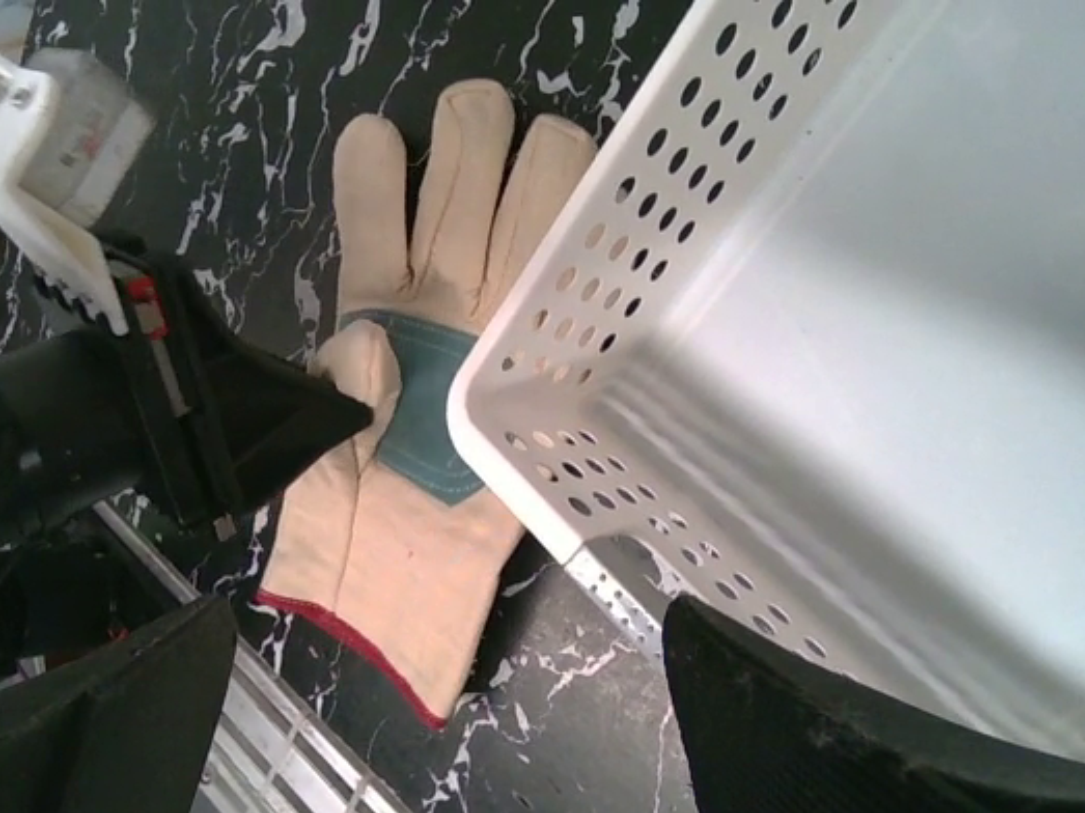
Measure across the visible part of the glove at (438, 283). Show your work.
True span ≈ 24.8 cm
Opposite edges: (367, 657), (478, 81)
Span in the image = √((478 − 367)² + (657 − 81)²) = 587 px
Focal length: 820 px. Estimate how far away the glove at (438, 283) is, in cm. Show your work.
Depth = focal length × true span / span in the image = 820 × 24.8 / 587 = 34.6 cm
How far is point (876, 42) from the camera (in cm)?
25.2
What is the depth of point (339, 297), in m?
0.37
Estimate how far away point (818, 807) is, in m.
0.09
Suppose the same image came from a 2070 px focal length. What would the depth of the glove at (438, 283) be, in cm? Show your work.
Depth = focal length × true span / span in the image = 2070 × 24.8 / 587 = 87.5 cm
